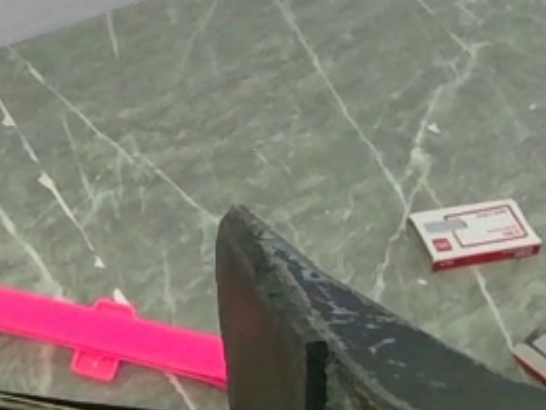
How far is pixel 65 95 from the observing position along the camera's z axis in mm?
673

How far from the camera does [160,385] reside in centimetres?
50.5

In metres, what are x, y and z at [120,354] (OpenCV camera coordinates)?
(-0.085, 0.082, 0.499)

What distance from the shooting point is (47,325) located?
1.650 feet

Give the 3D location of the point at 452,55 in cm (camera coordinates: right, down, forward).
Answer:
(13.5, -11.7, 72.5)

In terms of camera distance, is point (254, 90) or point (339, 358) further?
point (254, 90)

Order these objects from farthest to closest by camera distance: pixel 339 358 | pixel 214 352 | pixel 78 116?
pixel 78 116
pixel 214 352
pixel 339 358

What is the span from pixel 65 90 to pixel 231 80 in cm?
12.7

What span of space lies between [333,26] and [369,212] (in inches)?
8.11

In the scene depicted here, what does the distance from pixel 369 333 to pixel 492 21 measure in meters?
0.70

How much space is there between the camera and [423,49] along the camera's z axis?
0.73 meters

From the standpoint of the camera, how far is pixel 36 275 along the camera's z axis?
1.814 ft

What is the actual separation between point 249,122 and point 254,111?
14 millimetres

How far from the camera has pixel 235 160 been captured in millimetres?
634

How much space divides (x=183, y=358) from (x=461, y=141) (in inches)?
10.59

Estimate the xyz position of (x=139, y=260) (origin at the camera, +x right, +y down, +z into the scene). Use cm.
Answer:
(-8.5, 3.5, 56.7)

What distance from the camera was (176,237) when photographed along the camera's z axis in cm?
58.2

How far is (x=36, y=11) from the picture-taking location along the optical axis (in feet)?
2.35

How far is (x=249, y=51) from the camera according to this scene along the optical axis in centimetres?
72.1

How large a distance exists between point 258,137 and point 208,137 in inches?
1.40

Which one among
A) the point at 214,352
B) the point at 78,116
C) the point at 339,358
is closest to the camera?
the point at 339,358

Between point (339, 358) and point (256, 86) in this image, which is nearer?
point (339, 358)
